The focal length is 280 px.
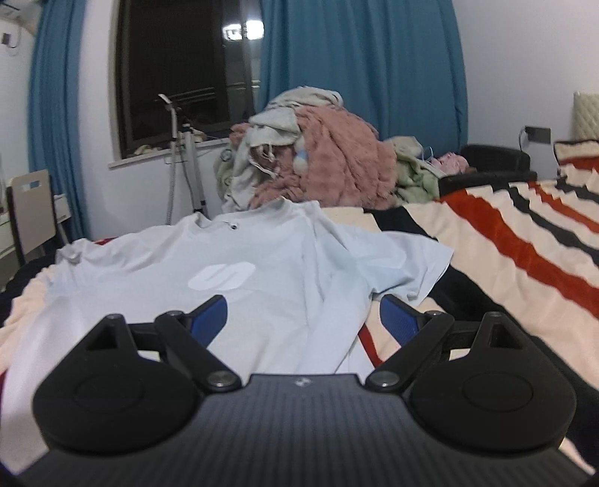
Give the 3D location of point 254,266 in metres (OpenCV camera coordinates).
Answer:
(-0.076, 0.052, 0.415)

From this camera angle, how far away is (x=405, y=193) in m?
1.199

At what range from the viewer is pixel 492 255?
40.8 cm

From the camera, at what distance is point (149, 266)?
437 mm

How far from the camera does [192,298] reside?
343 mm

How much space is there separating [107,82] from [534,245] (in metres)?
2.216

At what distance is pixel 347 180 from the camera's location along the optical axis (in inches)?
41.69

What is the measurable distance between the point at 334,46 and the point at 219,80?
77.0 centimetres

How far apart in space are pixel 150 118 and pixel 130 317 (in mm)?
1707

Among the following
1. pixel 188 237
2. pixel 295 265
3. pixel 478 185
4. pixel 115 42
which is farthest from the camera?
pixel 115 42

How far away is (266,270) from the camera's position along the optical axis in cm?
40.4

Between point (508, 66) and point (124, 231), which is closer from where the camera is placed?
point (508, 66)

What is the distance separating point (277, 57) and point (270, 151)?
740 millimetres

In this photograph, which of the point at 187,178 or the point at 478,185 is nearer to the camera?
the point at 478,185

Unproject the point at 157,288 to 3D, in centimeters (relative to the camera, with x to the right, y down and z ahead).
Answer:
(-22.1, 8.5, 37.1)

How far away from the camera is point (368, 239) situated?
1.554ft

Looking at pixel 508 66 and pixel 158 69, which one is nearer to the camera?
pixel 508 66

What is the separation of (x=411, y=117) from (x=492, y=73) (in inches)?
27.31

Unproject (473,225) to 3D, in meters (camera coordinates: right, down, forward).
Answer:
(0.345, -0.014, 0.494)

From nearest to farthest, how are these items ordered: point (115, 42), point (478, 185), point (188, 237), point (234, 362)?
1. point (234, 362)
2. point (188, 237)
3. point (478, 185)
4. point (115, 42)

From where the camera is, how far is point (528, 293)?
11.86 inches

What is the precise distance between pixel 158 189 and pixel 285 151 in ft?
3.055

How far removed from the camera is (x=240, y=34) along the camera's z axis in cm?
146.6
